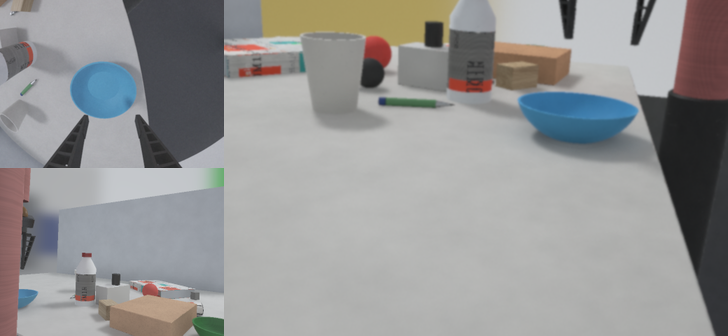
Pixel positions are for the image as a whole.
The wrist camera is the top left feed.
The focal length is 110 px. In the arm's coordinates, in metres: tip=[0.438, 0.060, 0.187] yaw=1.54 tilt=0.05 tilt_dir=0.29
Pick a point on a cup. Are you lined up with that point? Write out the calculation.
Cup: pixel (14, 115)
Going straight down, the gripper lands at: (111, 84)
Offset right in the picture ≈ -0.265 m
Offset up in the picture ≈ -0.058 m
Picture right, in the arm's axes = (cos(yaw), sin(yaw)) = (cos(1.54), sin(1.54)) = (0.031, 1.000)
Picture up, in the arm's axes = (-sin(yaw), cos(yaw)) = (-1.000, 0.031)
Move = offset right × picture right + offset up × picture up = -0.265 × (0.031, 1.000) + (-0.058) × (-1.000, 0.031) = (0.050, -0.267) m
New position = tip + move = (0.438, 0.060) + (0.050, -0.267) = (0.488, -0.207) m
Length of the move = √(0.050² + (-0.267)²) = 0.272 m
Lined up (within 0.02 m)? 0.272 ≥ 0.02, so no
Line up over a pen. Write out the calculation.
Pen: pixel (27, 87)
Going straight down, the gripper lands at: (111, 84)
Offset right in the picture ≈ -0.220 m
Offset up in the picture ≈ -0.001 m
Picture right, in the arm's axes = (cos(yaw), sin(yaw)) = (cos(1.54), sin(1.54)) = (0.031, 1.000)
Picture up, in the arm's axes = (-sin(yaw), cos(yaw)) = (-1.000, 0.031)
Move = offset right × picture right + offset up × picture up = -0.220 × (0.031, 1.000) + (-0.001) × (-1.000, 0.031) = (-0.006, -0.220) m
New position = tip + move = (0.438, 0.060) + (-0.006, -0.220) = (0.432, -0.160) m
Length of the move = √((-0.006)² + (-0.220)²) = 0.220 m
Lined up already (within 0.02 m)? 0.220 ≥ 0.02, so no
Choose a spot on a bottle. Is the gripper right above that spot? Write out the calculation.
Bottle: pixel (16, 59)
Going straight down, the gripper lands at: (111, 84)
Offset right in the picture ≈ -0.167 m
Offset up in the picture ≈ 0.087 m
Picture right, in the arm's axes = (cos(yaw), sin(yaw)) = (cos(1.54), sin(1.54)) = (0.031, 1.000)
Picture up, in the arm's axes = (-sin(yaw), cos(yaw)) = (-1.000, 0.031)
Move = offset right × picture right + offset up × picture up = -0.167 × (0.031, 1.000) + 0.087 × (-1.000, 0.031) = (-0.092, -0.164) m
New position = tip + move = (0.438, 0.060) + (-0.092, -0.164) = (0.346, -0.104) m
Length of the move = √((-0.092)² + (-0.164)²) = 0.188 m
Lined up (within 0.02 m)? 0.188 ≥ 0.02, so no
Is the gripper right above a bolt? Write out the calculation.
Bolt: pixel (13, 13)
Going straight down, the gripper lands at: (111, 84)
Offset right in the picture ≈ -0.228 m
Offset up in the picture ≈ 0.195 m
Picture right, in the arm's axes = (cos(yaw), sin(yaw)) = (cos(1.54), sin(1.54)) = (0.031, 1.000)
Picture up, in the arm's axes = (-sin(yaw), cos(yaw)) = (-1.000, 0.031)
Move = offset right × picture right + offset up × picture up = -0.228 × (0.031, 1.000) + 0.195 × (-1.000, 0.031) = (-0.202, -0.222) m
New position = tip + move = (0.438, 0.060) + (-0.202, -0.222) = (0.236, -0.162) m
Length of the move = √((-0.202)² + (-0.222)²) = 0.300 m
Lined up (within 0.02 m)? 0.300 ≥ 0.02, so no
